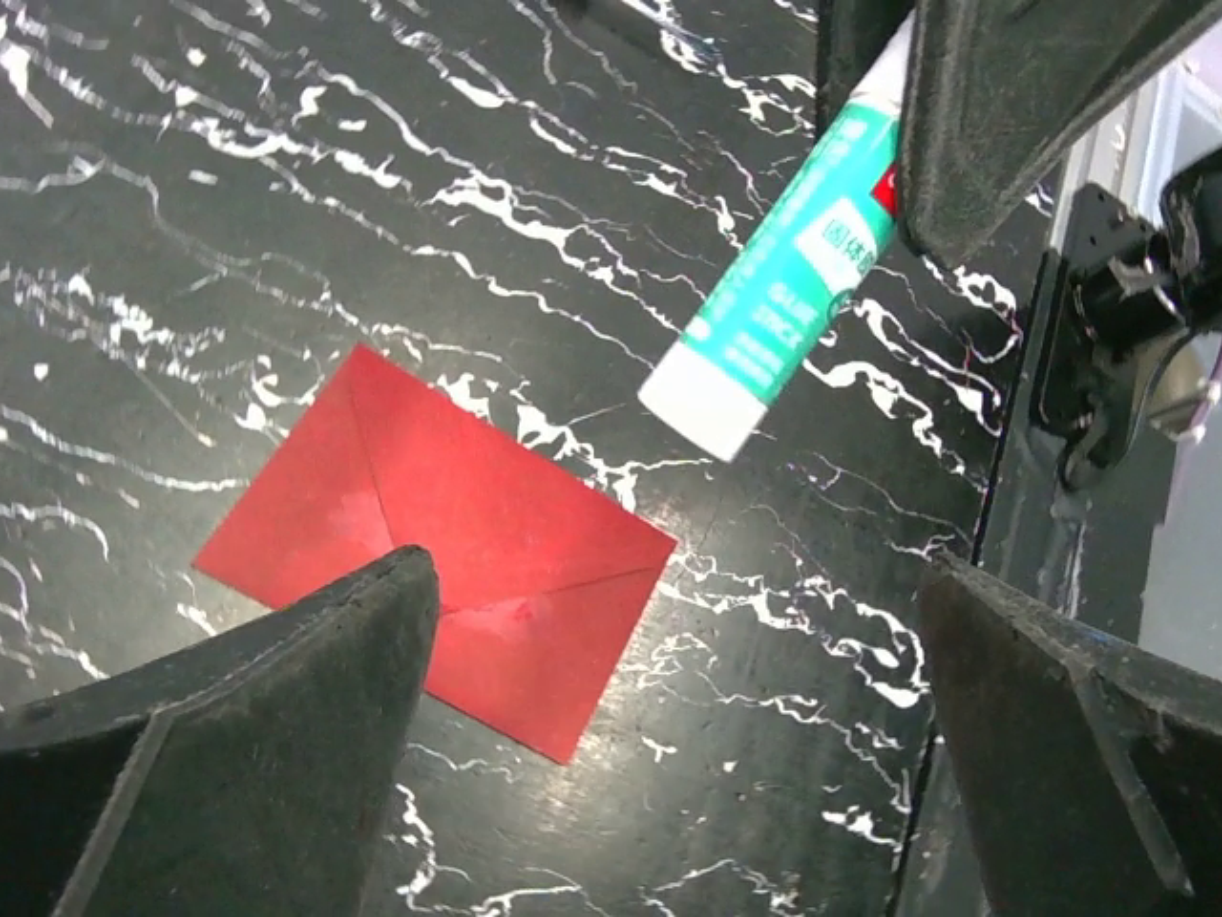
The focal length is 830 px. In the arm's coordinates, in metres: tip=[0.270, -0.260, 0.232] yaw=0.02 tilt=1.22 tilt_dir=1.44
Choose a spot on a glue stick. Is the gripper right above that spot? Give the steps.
Glue stick: at (789, 281)
Going straight down, the gripper lands at: (479, 658)
Gap right in the image ≈ 0.004 m
Gap up in the image ≈ 0.038 m
Image right, in the arm's axes = (cos(yaw), sin(yaw)) = (cos(0.02), sin(0.02)) = (1.000, 0.020)
Image up, in the arm's axes = (-sin(yaw), cos(yaw)) = (-0.020, 1.000)
Move = gap right × image right + gap up × image up = 0.004 × (1.000, 0.020) + 0.038 × (-0.020, 1.000) = (0.003, 0.038) m
New position = tip + move = (0.270, -0.260) + (0.003, 0.038) = (0.273, -0.222) m
Distance to move = √(0.003² + 0.038²) = 0.038 m
Lined up (within 0.02 m)? 0.038 ≥ 0.02, so no
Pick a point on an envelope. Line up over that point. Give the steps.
Envelope: at (390, 472)
Going straight down, the gripper lands at: (479, 658)
Gap right in the image ≈ -0.043 m
Gap up in the image ≈ 0.073 m
Image right, in the arm's axes = (cos(yaw), sin(yaw)) = (cos(0.02), sin(0.02)) = (1.000, 0.020)
Image up, in the arm's axes = (-sin(yaw), cos(yaw)) = (-0.020, 1.000)
Move = gap right × image right + gap up × image up = -0.043 × (1.000, 0.020) + 0.073 × (-0.020, 1.000) = (-0.044, 0.072) m
New position = tip + move = (0.270, -0.260) + (-0.044, 0.072) = (0.226, -0.188) m
Distance to move = √((-0.044)² + 0.072²) = 0.084 m
Lined up to begin with (within 0.02 m)? 0.084 ≥ 0.02, so no
